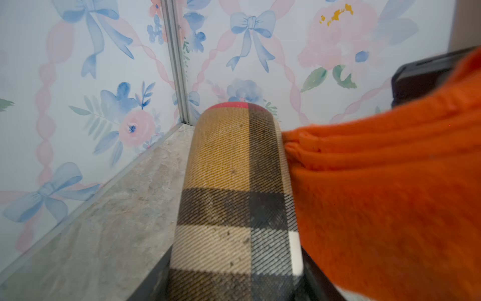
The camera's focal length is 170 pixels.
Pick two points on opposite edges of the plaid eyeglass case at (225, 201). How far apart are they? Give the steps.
Actual span ≈ 5.5 cm
Opposite edges: (180, 201), (293, 201)
Apparent span = 293 - 180 = 113 px
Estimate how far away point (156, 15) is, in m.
0.54
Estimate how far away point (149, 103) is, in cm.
60.8
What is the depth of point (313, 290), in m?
0.06
